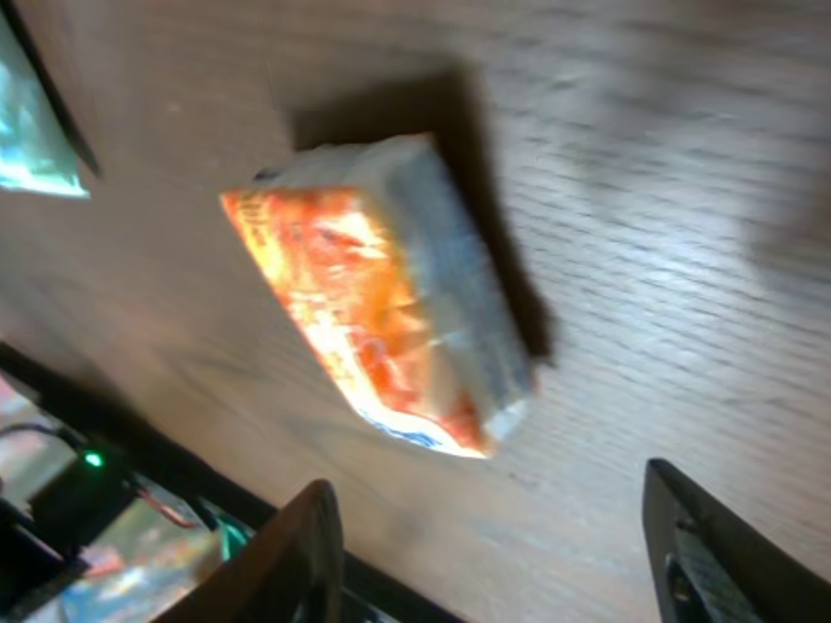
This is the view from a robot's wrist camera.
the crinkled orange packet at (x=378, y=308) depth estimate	11.5 centimetres
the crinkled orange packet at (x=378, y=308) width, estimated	4.6 centimetres
